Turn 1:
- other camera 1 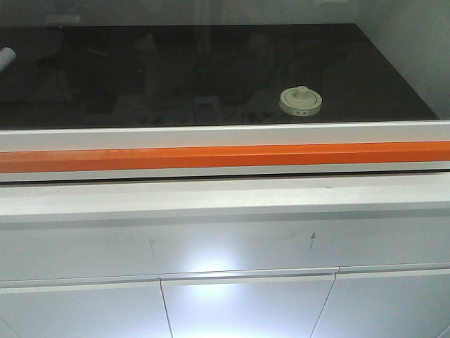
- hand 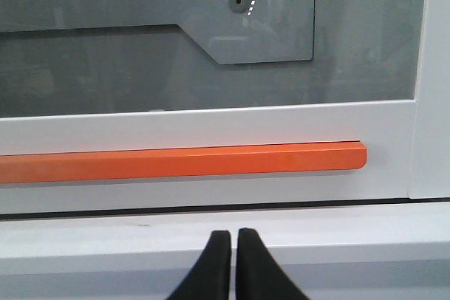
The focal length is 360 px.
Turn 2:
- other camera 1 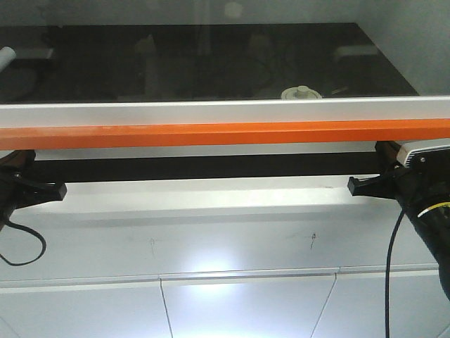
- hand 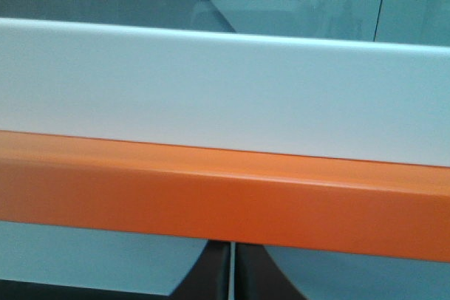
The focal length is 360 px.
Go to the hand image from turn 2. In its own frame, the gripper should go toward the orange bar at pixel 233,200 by 0.1 cm to the left and 2.7 cm up.
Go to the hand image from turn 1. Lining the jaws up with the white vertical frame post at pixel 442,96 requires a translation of 19.7 cm to the right and 0.9 cm up.
